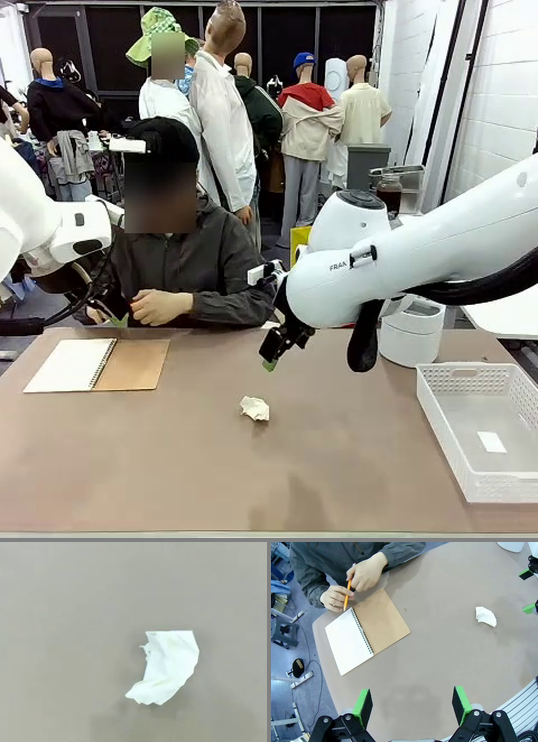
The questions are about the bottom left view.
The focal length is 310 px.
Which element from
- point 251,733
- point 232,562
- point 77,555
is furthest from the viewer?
point 77,555

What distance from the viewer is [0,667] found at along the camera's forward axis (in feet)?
1.045

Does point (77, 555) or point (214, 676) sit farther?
point (77, 555)

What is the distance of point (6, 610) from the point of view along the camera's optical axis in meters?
0.325

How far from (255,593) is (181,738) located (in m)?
0.162

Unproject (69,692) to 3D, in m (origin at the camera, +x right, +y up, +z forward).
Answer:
(-0.065, -0.049, 0.304)

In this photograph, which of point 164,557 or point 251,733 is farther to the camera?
point 164,557

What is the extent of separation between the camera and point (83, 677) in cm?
30.4

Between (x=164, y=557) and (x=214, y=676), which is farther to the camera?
(x=164, y=557)

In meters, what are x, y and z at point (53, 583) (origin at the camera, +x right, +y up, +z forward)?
(-0.085, 0.063, 0.321)

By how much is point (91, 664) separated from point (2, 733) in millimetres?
127

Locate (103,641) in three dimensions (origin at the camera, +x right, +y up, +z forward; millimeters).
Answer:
(-30, 1, 306)

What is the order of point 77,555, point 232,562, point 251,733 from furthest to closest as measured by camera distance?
point 77,555 → point 232,562 → point 251,733

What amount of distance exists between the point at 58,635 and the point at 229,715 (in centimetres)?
18.8

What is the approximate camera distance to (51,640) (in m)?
0.313

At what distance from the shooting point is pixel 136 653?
0.984 ft

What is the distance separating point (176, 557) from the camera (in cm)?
30.7

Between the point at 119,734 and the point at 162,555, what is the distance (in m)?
0.184

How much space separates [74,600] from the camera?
1.034 ft

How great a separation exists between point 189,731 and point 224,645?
90 mm

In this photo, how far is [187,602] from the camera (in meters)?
0.300

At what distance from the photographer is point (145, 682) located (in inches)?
10.92

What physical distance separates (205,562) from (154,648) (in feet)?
0.338
